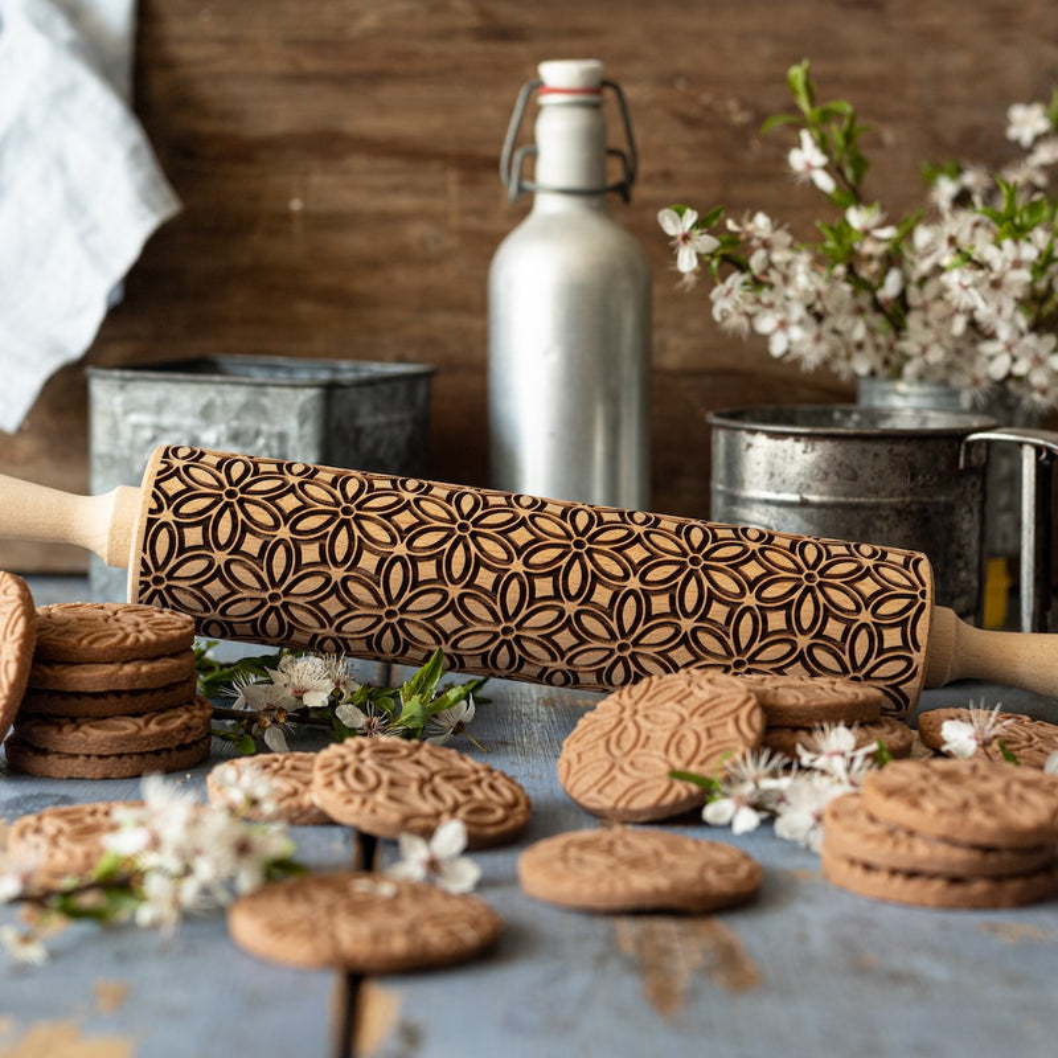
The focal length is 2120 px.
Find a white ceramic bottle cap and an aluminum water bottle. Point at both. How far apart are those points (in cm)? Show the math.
White ceramic bottle cap: at (571, 74), depth ≈ 88.3 cm
Aluminum water bottle: at (568, 310), depth ≈ 88.9 cm
Difference across the image ≈ 9.8 cm
Depth difference = 88.9 − 88.3 = 0.6 cm
Distance = √(difference across the image² + depth difference²) = √(9.8² + 0.6²) = 9.8 cm
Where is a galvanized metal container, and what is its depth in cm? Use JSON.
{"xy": [255, 417], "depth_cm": 87.1}
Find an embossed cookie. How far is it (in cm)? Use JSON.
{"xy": [360, 925], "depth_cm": 56.8}
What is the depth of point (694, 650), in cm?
73.6
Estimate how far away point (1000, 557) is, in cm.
92.5
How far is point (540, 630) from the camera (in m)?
0.74
